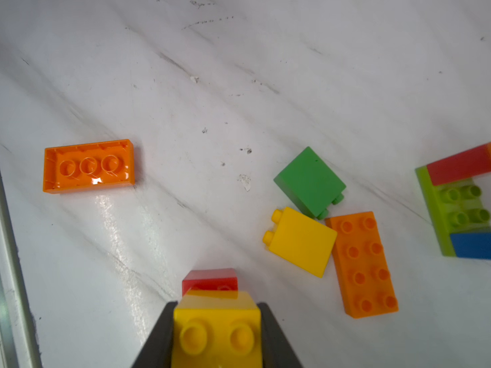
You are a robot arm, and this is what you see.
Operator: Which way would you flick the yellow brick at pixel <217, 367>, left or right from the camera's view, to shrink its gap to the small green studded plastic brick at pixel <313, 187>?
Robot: Right
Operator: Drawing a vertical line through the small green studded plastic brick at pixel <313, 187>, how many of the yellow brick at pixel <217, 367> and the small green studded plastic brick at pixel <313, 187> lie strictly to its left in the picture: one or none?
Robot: One
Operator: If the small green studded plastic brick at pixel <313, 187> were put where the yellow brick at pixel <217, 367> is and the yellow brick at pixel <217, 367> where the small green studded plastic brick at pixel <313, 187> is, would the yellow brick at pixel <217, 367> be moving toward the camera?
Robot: No
